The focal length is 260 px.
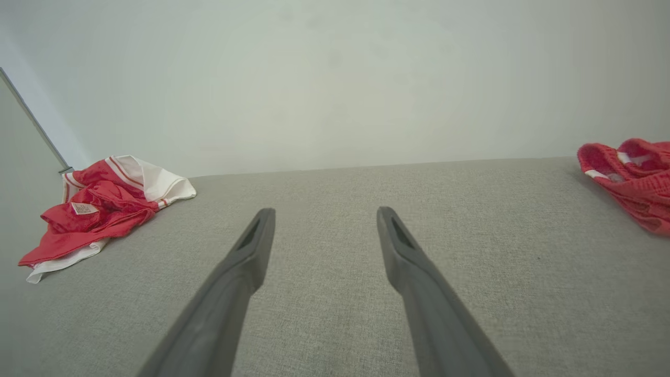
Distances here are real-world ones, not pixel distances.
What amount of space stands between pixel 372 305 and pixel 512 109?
45.7 cm

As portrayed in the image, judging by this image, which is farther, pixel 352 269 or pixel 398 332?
pixel 352 269

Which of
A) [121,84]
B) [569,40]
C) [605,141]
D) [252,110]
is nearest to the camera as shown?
[569,40]

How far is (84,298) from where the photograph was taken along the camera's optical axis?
275 millimetres

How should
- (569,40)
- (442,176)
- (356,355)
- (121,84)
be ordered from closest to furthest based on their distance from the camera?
1. (356,355)
2. (442,176)
3. (569,40)
4. (121,84)

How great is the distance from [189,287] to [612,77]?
2.197 ft

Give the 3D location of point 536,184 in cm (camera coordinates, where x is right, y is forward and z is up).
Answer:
(23.2, 28.9, 0.3)

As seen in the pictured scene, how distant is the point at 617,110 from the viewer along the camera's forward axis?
0.407 metres

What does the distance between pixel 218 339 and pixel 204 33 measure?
67.4 cm

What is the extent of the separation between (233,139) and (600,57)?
746mm

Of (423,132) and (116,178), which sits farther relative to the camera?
(423,132)

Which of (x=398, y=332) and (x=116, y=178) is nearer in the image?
(x=398, y=332)

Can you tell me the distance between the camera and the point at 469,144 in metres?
0.509

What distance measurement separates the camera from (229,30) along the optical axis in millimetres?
538

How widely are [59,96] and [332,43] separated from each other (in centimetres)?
93.4

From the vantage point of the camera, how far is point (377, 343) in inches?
6.78

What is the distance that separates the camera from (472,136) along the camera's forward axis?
501 mm

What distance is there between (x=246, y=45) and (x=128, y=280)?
48.6cm

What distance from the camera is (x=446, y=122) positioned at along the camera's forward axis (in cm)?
50.2

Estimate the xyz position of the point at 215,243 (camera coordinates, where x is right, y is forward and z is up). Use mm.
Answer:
(-139, 301, -66)

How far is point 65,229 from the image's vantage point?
36.5cm

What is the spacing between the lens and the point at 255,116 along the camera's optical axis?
61.5cm

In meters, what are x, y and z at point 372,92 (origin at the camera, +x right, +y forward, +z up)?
(0.078, 0.514, 0.191)
